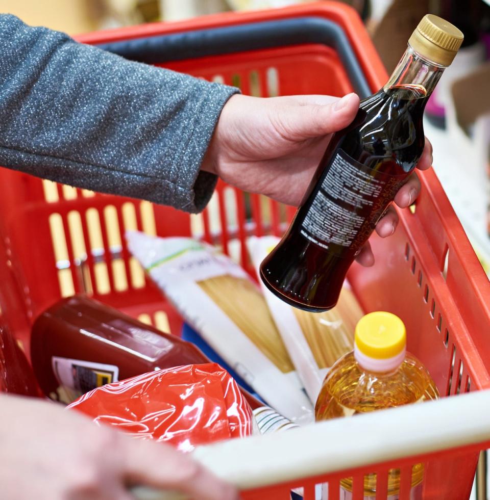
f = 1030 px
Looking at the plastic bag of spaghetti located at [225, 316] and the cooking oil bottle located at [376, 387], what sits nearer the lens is the cooking oil bottle.
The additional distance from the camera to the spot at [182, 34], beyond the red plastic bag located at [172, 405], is 235 millimeters.
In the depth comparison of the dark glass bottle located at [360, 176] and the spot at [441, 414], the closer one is the spot at [441, 414].
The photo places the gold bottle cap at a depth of 628 millimeters.
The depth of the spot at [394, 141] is 667 millimeters.
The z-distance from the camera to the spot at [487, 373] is 644 millimeters.
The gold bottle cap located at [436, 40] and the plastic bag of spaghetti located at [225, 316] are 324 millimeters apart.
